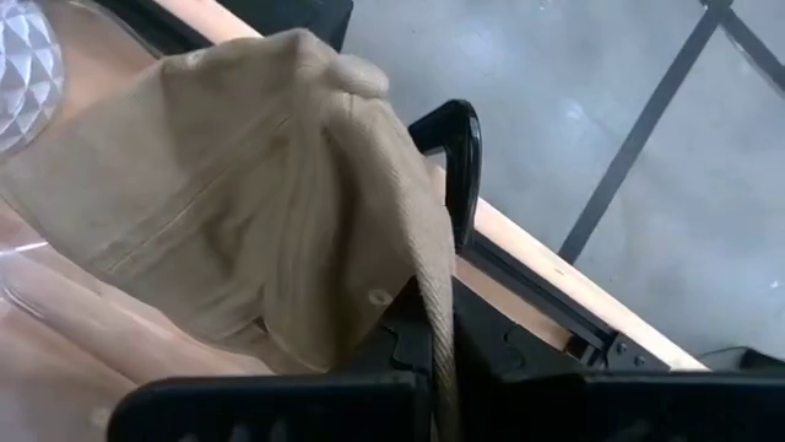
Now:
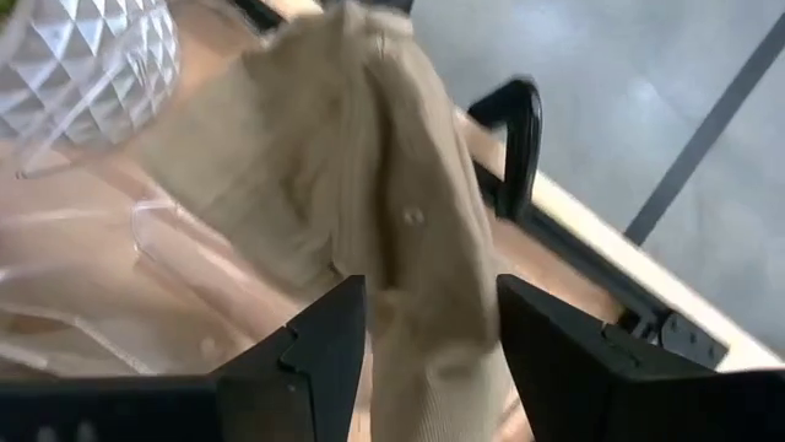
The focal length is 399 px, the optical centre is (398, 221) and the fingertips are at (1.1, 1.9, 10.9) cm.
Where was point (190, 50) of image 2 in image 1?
[78, 64]
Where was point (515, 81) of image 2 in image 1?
[453, 102]
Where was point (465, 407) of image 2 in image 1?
out of view
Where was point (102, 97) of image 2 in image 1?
out of view
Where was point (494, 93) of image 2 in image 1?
[432, 113]
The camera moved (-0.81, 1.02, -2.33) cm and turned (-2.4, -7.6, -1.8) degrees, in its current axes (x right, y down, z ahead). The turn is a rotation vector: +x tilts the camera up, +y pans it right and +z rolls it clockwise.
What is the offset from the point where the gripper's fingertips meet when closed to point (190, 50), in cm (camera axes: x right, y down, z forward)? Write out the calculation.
In image 1: (78, 64)
Lens distortion: small
Without the rotation = (78, 64) rotated by (2.4, 7.6, 1.8) degrees = (157, 51)
Disparity in x = 157 - 190 = -33 px
Pixels from centre = 157 - 398 = -241 px
Depth = (focal length * move right - pixels from centre * move ahead) / disparity = (399 * (-0.81) - (-241) * (-2.33)) / (-33) = (-323.19 - 561.53) / (-33) = -884.72 / (-33) = 26.8 cm
Right of the camera ~ -14.1 cm
Down from the camera ~ -11.6 cm
Offset = (right, down, depth) - fingertips = (-14.1, -11.6, 26.8) - (1.1, 1.9, 10.9) = (-15.2, -13.5, 15.9) cm
Between the fingers? no
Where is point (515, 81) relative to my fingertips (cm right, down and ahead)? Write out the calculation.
In image 1: (453, 102)
Lens distortion: small
Without the rotation = (453, 102) rotated by (2.4, 7.6, 1.8) degrees = (514, 83)
Disparity in y = 83 - 81 = 2 px, too small to triangulate
Estimated depth ~ 26.5 cm
Right of the camera = (x - centre x) * depth / focal length = (515 - 398) * 26.5 / 399 = 7.8 cm
Down from the camera = (y - centre y) * depth / focal length = (81 - 221) * 26.5 / 399 = -9.3 cm
Offset = (right, down, depth) - fingertips = (7.8, -9.3, 26.5) - (1.1, 1.9, 10.9) = (6.7, -11.2, 15.6) cm
Between the fingers? no
